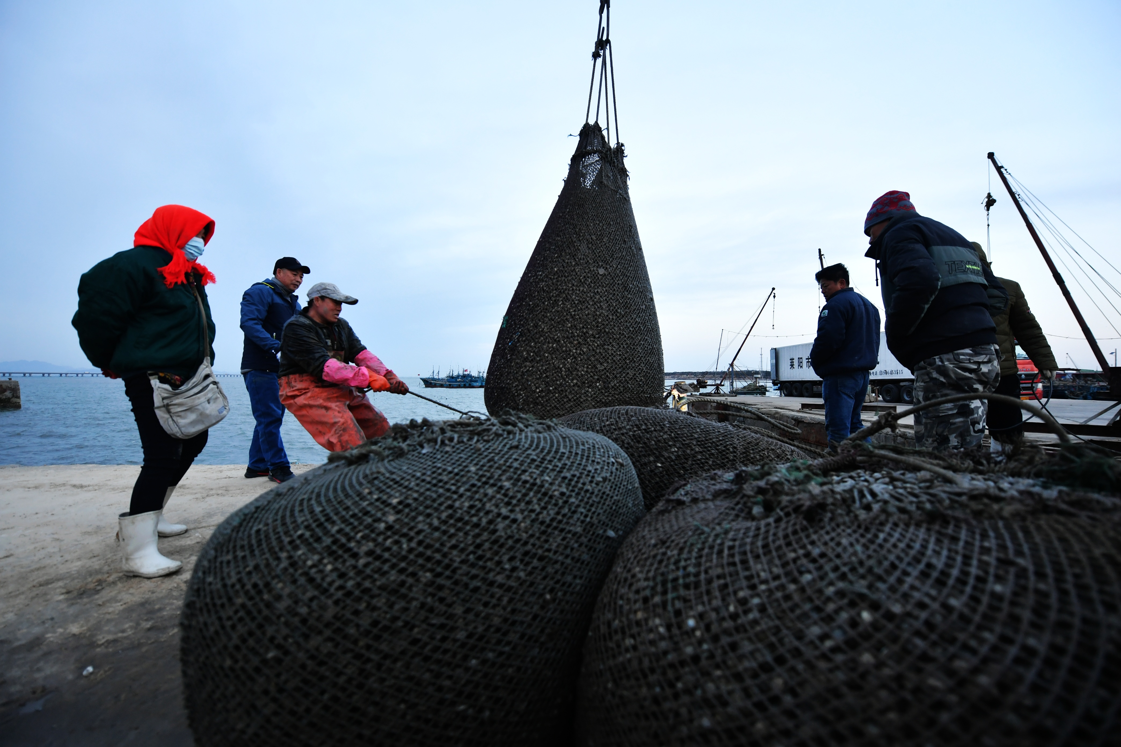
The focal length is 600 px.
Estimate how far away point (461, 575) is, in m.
1.41
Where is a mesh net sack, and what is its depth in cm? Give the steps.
Position in the image: (581, 301)
Edge pixels: (558, 416), (599, 127)
Span in pixels = sqrt((599 - 558)^2 + (416 - 127)^2) = 292 px
Actual span: about 165.5 cm
Depth = focal length * actual span / span in pixels = 600 * 165.5 / 292 = 340.1 cm
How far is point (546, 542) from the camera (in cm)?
151.3
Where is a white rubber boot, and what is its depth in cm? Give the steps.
Position in the image: (144, 546)
Edge pixels: (126, 513), (156, 576)
Span in pixels = sqrt((156 - 126)^2 + (576 - 513)^2) = 70 px
Actual span: about 30.1 cm
Depth = focal length * actual span / span in pixels = 600 * 30.1 / 70 = 258.0 cm
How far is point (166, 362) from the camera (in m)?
2.71
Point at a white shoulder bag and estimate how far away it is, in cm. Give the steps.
Position in the image: (191, 396)
Edge pixels: (183, 438), (197, 291)
Span in pixels = sqrt((197 - 183)^2 + (438 - 291)^2) = 148 px
Actual span: about 68.2 cm
Depth = focal length * actual span / span in pixels = 600 * 68.2 / 148 = 276.5 cm
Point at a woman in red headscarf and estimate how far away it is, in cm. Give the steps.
Position in the image: (145, 346)
Edge pixels: (148, 575), (158, 208)
Span in pixels = sqrt((158 - 148)^2 + (575 - 208)^2) = 367 px
Actual span: about 167.0 cm
Depth = focal length * actual span / span in pixels = 600 * 167.0 / 367 = 273.0 cm
